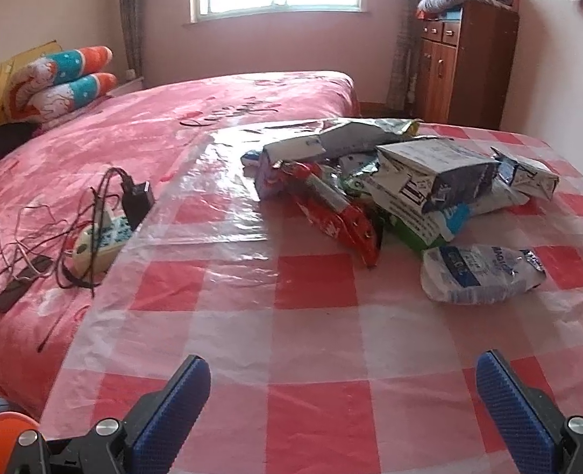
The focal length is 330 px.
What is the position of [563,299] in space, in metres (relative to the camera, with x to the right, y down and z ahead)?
(0.212, 0.046, 0.191)

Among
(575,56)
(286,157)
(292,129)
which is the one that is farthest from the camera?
(575,56)

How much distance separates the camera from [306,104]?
0.962 metres

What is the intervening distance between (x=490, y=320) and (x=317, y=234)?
0.157 metres

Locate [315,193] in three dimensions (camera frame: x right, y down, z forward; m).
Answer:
(0.018, -0.033, 0.254)

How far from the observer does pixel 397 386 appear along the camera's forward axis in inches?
6.39

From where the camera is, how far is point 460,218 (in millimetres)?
256

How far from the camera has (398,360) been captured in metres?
0.176

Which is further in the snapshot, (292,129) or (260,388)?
(292,129)

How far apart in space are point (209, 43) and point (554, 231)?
289.2 centimetres

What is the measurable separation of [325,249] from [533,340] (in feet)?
0.567

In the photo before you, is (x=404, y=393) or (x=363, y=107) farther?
(x=363, y=107)

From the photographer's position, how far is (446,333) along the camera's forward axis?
0.186m

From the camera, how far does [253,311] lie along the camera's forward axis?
217 mm

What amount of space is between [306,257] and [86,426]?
0.203m

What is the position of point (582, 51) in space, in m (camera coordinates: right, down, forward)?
(0.968, -0.701, 0.673)

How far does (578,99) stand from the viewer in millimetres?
754

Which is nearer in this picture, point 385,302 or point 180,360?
point 180,360

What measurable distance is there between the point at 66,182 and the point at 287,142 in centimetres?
77.6

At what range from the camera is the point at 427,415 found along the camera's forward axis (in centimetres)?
14.5

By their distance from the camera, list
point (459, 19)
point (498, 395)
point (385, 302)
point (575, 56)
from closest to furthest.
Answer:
point (498, 395), point (385, 302), point (575, 56), point (459, 19)

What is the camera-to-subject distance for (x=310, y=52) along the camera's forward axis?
237.8cm

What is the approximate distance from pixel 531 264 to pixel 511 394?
0.171 meters
